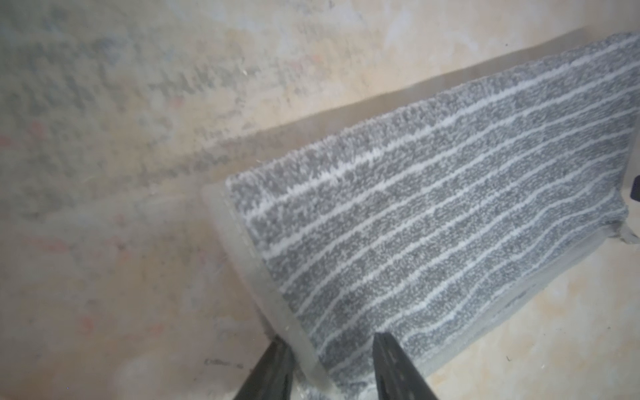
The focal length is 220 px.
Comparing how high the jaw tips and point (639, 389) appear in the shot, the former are higher.
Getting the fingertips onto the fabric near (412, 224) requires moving 4.2 cm right, 3.3 cm up and 2.8 cm forward.
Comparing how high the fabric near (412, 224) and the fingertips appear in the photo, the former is higher.
